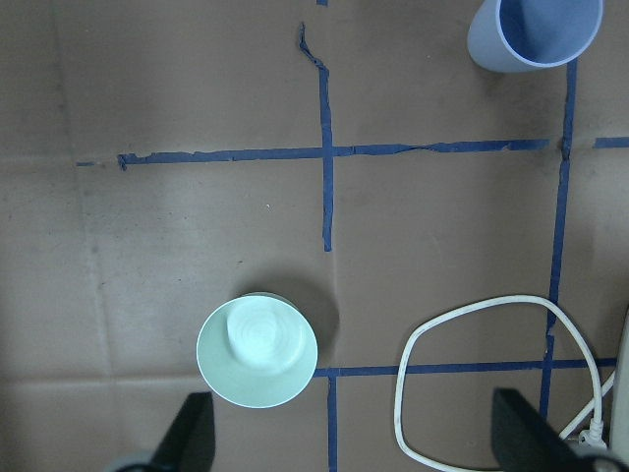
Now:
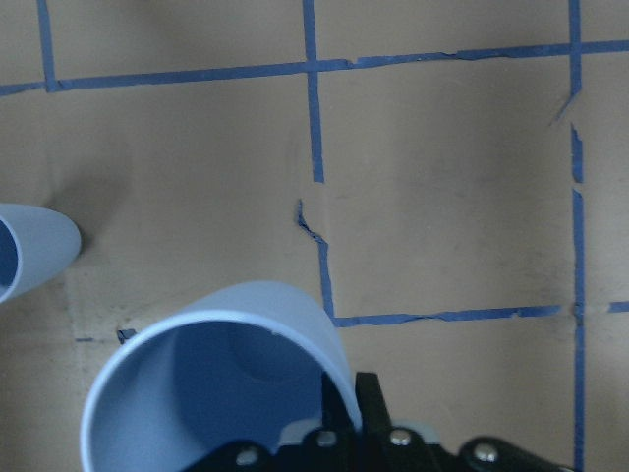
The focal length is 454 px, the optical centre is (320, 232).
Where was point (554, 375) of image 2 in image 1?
[538, 208]
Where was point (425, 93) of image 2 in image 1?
out of view
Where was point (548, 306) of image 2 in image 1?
[538, 140]
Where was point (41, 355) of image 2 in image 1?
[42, 179]
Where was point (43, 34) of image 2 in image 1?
out of view
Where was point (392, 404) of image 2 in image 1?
[384, 234]
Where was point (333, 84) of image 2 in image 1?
out of view
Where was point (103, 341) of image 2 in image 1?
[104, 165]
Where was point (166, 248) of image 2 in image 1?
[167, 70]
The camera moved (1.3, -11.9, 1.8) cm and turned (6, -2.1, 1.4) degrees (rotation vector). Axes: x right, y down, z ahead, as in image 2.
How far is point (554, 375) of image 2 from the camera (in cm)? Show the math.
Same point in image 1: (538, 208)
Lens distortion: small
Without the rotation = (538, 208) rotated by (-6, 2.1, -1.4) degrees = (559, 250)
Disparity in y = 250 - 375 = -125 px
Pixels from centre = 250 - 232 = 18 px
Depth = (focal length * move down - pixels from centre * move ahead) / disparity = (454 * (-11.9) - 18 * 1.8) / (-125) = (-5402.6 - 32.4) / (-125) = -5435 / (-125) = 43.5 cm
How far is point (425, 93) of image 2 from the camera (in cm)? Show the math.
Same point in image 1: out of view, so can't triangulate
Estimated depth: about 40.9 cm
